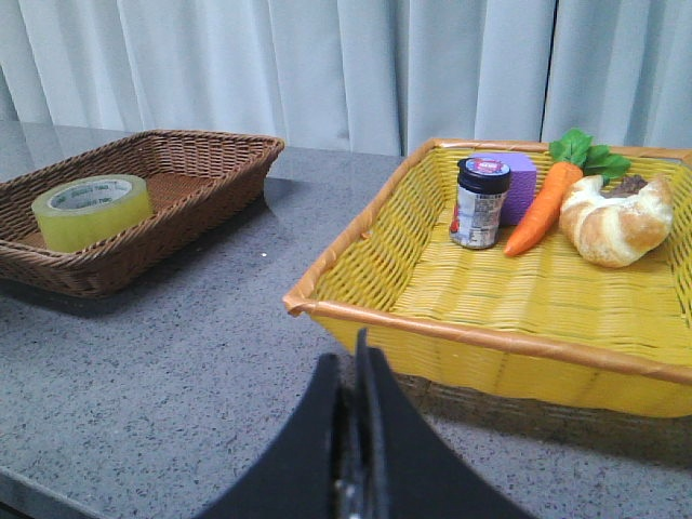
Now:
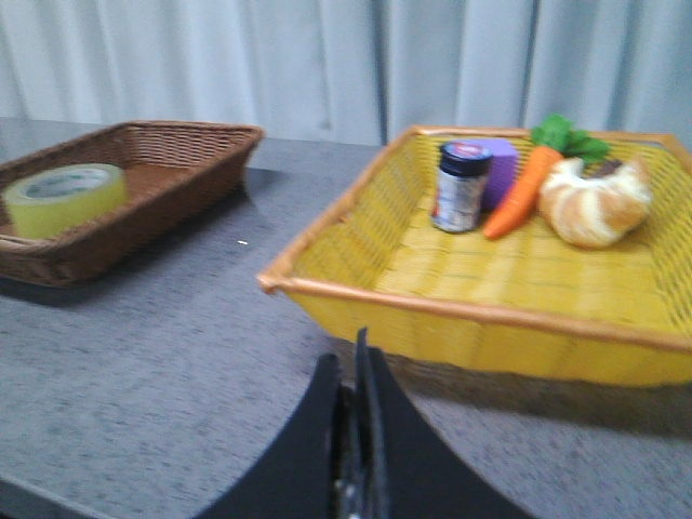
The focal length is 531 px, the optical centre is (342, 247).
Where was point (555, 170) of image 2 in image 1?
[575, 187]
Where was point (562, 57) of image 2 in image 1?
[583, 71]
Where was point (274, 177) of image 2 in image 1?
[293, 187]
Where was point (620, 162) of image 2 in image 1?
[641, 179]
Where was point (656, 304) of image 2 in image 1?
[677, 327]
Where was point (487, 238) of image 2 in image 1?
[506, 255]
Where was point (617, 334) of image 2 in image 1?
[641, 366]
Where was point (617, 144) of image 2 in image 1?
[638, 160]
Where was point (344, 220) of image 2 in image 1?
[364, 236]
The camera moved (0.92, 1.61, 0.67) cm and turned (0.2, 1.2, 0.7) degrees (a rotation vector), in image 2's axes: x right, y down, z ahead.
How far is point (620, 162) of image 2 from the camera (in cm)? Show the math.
Same point in image 1: (641, 179)
Lens distortion: small
Without the rotation = (641, 179) rotated by (-0.2, -1.2, -0.7) degrees = (626, 178)
Shift in y = 178 - 162 = 16 px
Pixels from centre = 178 - 247 = -69 px
Depth = (focal length * move down - pixels from centre * move ahead) / shift = (531 * 1.61 - (-69) * 0.67) / 16 = (854.91 - (-46.23)) / 16 = 901.14 / 16 = 56.3 cm
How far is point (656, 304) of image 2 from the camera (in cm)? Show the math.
Same point in image 1: (677, 327)
Lens distortion: small
Without the rotation = (677, 327) rotated by (-0.2, -1.2, -0.7) degrees = (663, 324)
Shift in y = 324 - 304 = 20 px
Pixels from centre = 324 - 247 = 77 px
Depth = (focal length * move down - pixels from centre * move ahead) / shift = (531 * 1.61 - 77 * 0.67) / 20 = (854.91 - 51.59) / 20 = 803.32 / 20 = 40.2 cm
